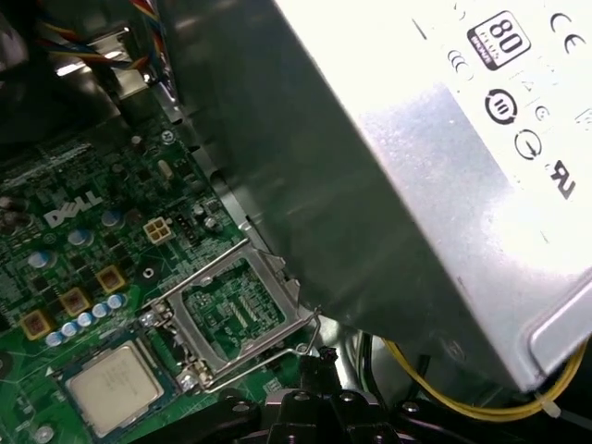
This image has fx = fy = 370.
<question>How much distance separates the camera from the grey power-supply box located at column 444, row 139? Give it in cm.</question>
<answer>About 6.1 cm.</answer>
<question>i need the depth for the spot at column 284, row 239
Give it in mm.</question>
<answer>154 mm, roughly.</answer>
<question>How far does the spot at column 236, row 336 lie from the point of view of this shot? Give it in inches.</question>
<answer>The camera is 7.3 in from the spot at column 236, row 336.</answer>
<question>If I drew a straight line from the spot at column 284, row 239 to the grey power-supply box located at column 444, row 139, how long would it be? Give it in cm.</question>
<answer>9.9 cm</answer>
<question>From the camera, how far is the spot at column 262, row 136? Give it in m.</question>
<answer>About 0.104 m from the camera.</answer>
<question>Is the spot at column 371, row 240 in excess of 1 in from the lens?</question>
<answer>yep</answer>
